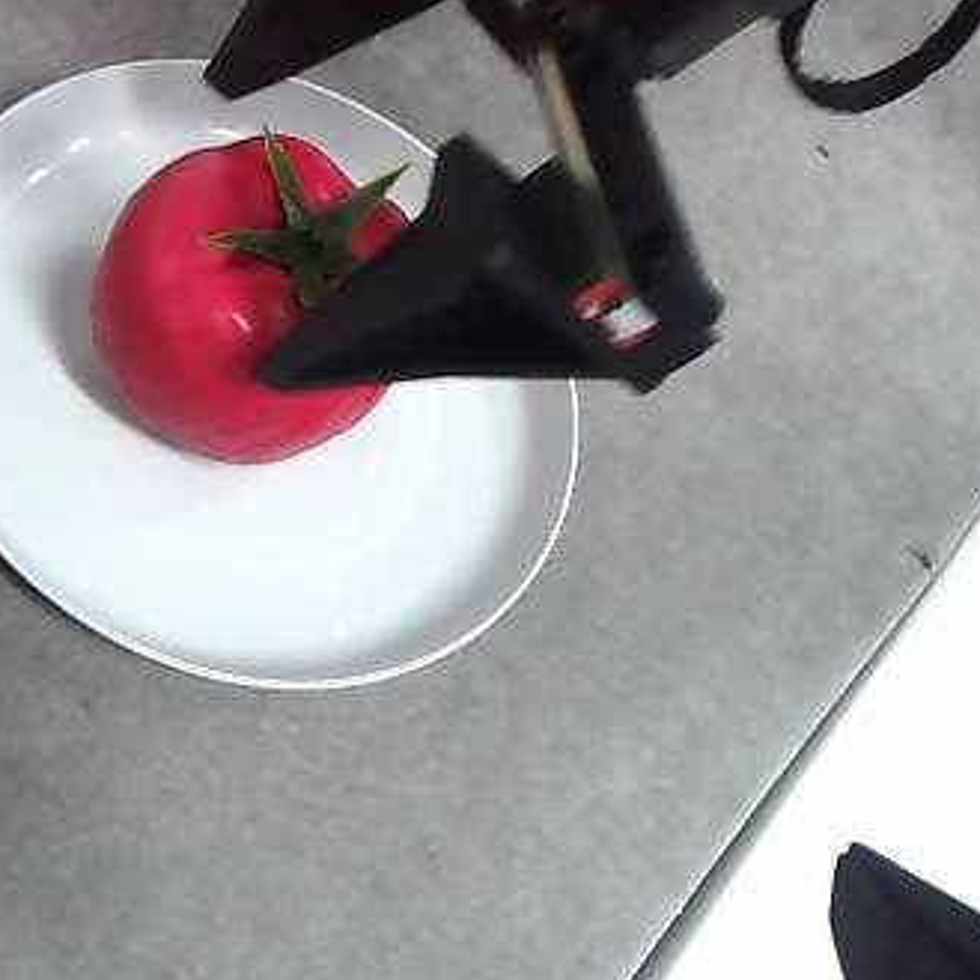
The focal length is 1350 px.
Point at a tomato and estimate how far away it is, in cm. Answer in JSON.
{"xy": [195, 299], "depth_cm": 32.0}
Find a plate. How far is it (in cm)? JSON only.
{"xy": [335, 567], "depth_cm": 36.3}
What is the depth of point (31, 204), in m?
0.36
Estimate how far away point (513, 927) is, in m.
0.35
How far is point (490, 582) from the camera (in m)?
0.37
